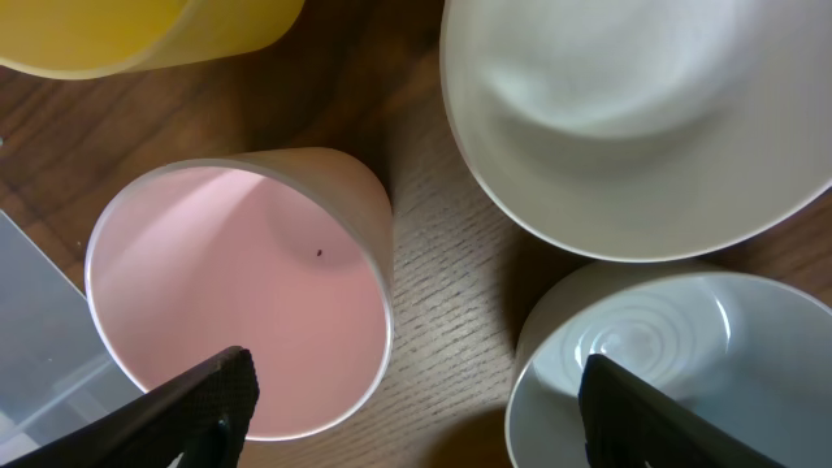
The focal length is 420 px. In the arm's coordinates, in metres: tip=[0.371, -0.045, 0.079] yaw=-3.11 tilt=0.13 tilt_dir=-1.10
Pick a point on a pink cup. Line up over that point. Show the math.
Pink cup: pixel (241, 251)
Going straight down, the gripper lands at: (425, 248)
Offset right in the image ≈ -0.071 m
Offset up in the image ≈ 0.005 m
Image right, in the arm's axes = (cos(yaw), sin(yaw)) = (cos(-3.11), sin(-3.11)) = (-1.000, -0.032)
Image up, in the arm's axes = (-sin(yaw), cos(yaw)) = (0.032, -1.000)
Move = offset right * image right + offset up * image up = -0.071 * (-1.000, -0.032) + 0.005 * (0.032, -1.000) = (0.071, -0.003) m
New position = tip + move = (0.371, -0.045) + (0.071, -0.003) = (0.442, -0.048) m
Distance to move = sqrt(0.071^2 + (-0.003)^2) = 0.071 m
Lined up before the move (within 0.02 m)? 0.071 >= 0.02, so no
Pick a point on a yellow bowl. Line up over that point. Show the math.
Yellow bowl: pixel (70, 39)
Going straight down, the gripper lands at: (425, 248)
Offset right in the image ≈ -0.080 m
Offset up in the image ≈ 0.076 m
Image right, in the arm's axes = (cos(yaw), sin(yaw)) = (cos(-3.11), sin(-3.11)) = (-1.000, -0.032)
Image up, in the arm's axes = (-sin(yaw), cos(yaw)) = (0.032, -1.000)
Move = offset right * image right + offset up * image up = -0.080 * (-1.000, -0.032) + 0.076 * (0.032, -1.000) = (0.082, -0.073) m
New position = tip + move = (0.371, -0.045) + (0.082, -0.073) = (0.453, -0.118) m
Distance to move = sqrt(0.082^2 + (-0.073)^2) = 0.110 m
Lined up before the move (within 0.02 m)? 0.110 >= 0.02, so no
